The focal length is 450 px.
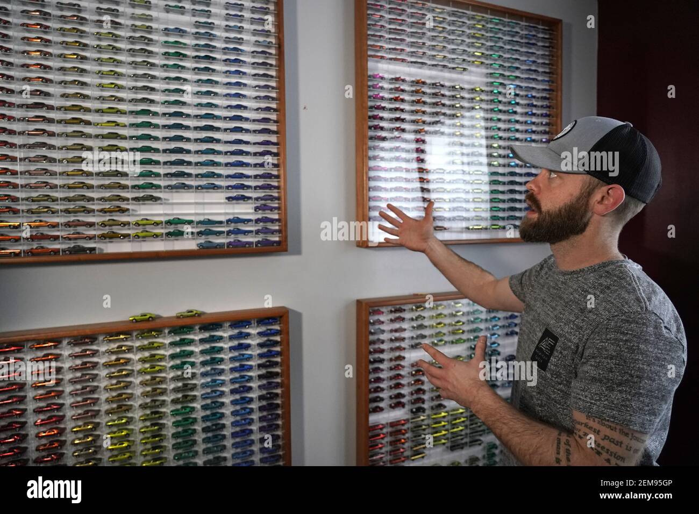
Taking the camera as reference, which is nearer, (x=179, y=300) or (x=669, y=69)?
(x=179, y=300)

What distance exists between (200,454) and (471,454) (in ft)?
3.53

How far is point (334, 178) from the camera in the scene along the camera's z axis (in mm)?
1650

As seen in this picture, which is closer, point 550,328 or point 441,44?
point 550,328

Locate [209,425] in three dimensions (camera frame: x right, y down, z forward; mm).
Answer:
(-465, 559, 1493)

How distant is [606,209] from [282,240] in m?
0.96

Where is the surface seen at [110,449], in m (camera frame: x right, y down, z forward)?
(-0.73, 0.59, 1.38)

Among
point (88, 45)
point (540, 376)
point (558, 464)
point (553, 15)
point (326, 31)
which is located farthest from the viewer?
point (553, 15)

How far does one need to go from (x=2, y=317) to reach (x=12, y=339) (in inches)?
4.2

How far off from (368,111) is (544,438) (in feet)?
3.83

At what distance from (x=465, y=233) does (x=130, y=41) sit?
134 cm

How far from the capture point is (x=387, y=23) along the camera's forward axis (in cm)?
164

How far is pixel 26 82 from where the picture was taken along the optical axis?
4.20 ft

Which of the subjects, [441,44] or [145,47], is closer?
[145,47]

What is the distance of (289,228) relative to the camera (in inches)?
63.3

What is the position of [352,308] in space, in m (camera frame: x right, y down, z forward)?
(0.01, 0.20, 1.70)

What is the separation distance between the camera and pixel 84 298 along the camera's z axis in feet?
4.54

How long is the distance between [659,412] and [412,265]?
3.27ft

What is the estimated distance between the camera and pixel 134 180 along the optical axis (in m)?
1.40

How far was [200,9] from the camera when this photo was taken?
56.5 inches

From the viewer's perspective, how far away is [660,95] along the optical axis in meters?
1.79

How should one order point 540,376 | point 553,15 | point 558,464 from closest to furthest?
point 558,464, point 540,376, point 553,15

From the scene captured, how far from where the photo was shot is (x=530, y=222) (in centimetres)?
121
